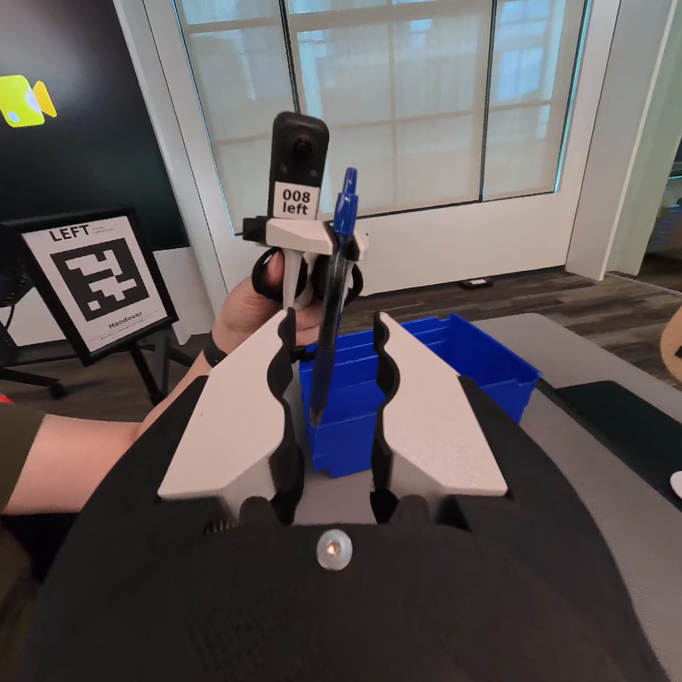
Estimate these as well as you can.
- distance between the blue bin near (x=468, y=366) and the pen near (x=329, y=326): 0.42 m
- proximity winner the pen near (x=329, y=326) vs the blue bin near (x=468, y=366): the pen
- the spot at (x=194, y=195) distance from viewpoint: 2.35 m
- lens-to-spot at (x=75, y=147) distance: 1.07 m
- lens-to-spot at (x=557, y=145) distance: 2.67 m
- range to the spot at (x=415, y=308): 2.70 m
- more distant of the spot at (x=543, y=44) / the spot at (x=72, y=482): the spot at (x=543, y=44)
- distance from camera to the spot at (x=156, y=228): 1.21 m
